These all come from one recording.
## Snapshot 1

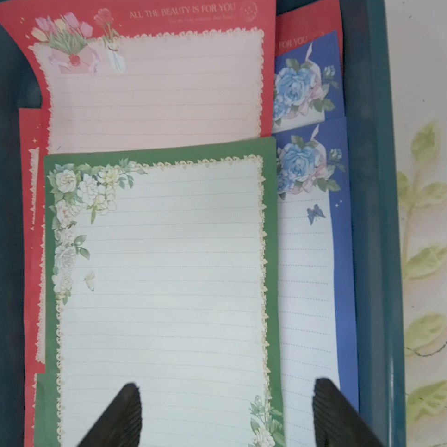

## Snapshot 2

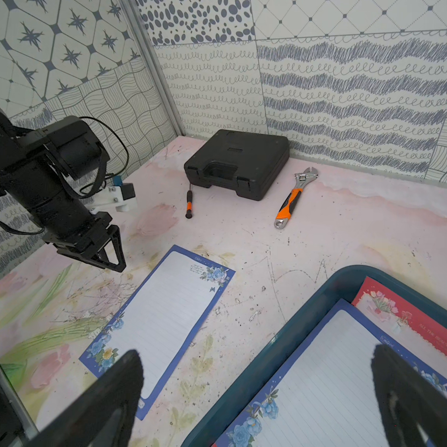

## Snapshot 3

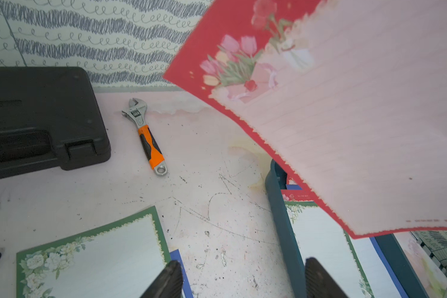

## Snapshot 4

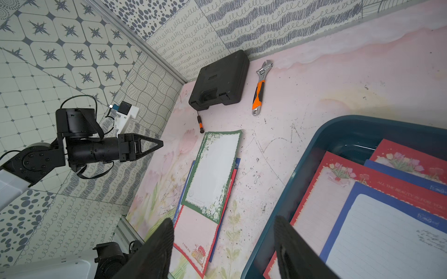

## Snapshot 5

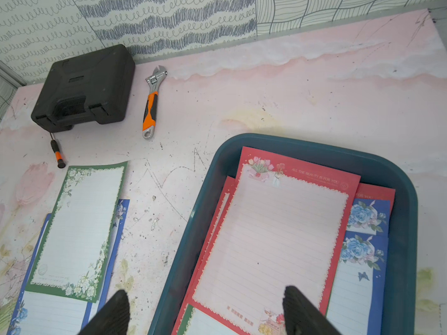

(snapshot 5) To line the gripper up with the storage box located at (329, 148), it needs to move 166 mm right.
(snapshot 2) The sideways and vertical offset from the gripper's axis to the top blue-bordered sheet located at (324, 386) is 92 mm right and 244 mm down.
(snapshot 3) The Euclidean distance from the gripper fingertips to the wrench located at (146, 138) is 379 mm.
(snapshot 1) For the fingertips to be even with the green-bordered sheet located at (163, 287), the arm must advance 111 mm.
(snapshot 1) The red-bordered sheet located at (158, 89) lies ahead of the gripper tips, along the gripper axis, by 163 mm.
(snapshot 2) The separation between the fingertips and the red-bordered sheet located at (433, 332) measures 336 mm.
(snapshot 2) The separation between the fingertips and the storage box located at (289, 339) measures 270 mm.
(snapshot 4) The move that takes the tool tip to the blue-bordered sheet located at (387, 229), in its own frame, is 237 mm right, 124 mm down and 85 mm forward.
